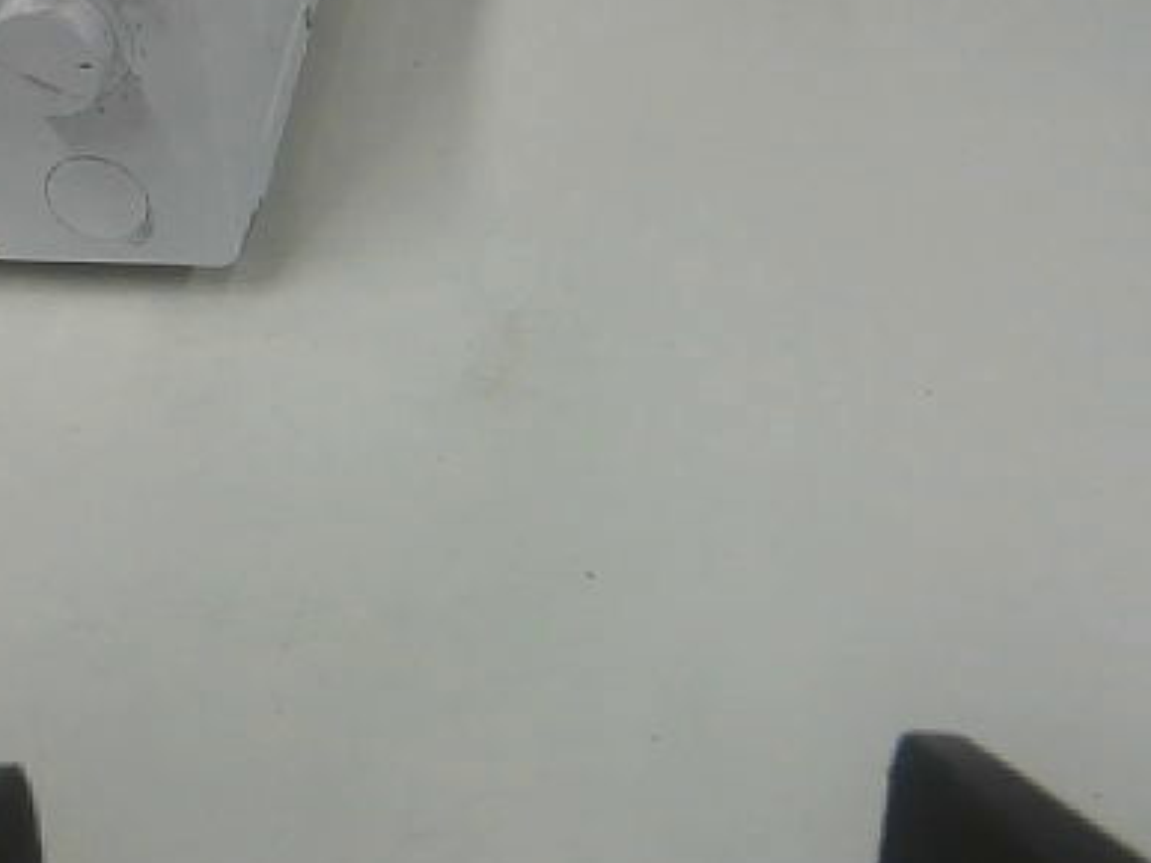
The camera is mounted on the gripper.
Question: I'm curious how wide the round button at (x=96, y=197) is.
Answer: Roughly 0.034 m.

